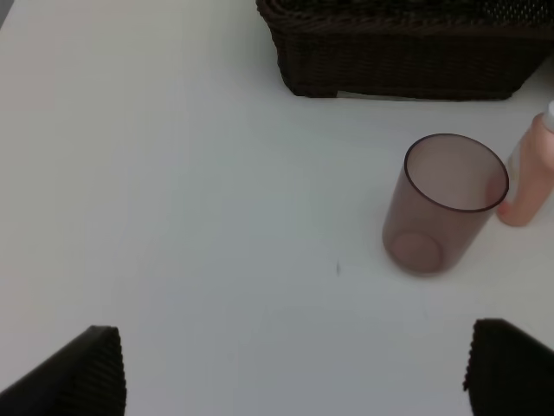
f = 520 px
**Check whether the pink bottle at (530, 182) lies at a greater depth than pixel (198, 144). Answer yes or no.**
no

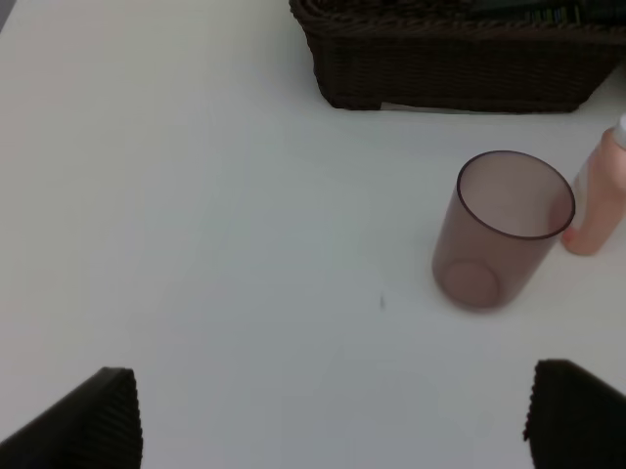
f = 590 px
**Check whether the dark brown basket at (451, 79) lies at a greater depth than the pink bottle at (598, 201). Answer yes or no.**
yes

